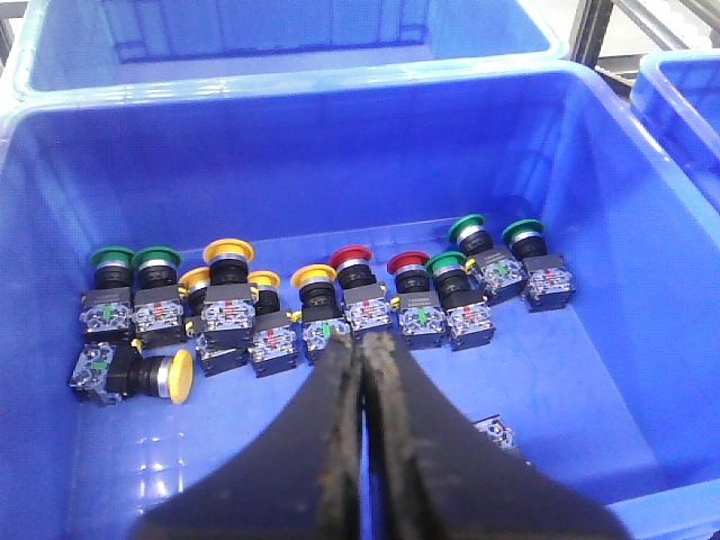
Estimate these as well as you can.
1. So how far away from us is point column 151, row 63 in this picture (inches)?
27.0
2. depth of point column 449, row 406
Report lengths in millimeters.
84
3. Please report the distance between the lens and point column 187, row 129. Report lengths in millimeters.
399
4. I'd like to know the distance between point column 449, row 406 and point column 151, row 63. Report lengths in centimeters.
70.6
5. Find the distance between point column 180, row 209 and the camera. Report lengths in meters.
0.456
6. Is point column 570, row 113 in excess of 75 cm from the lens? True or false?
False
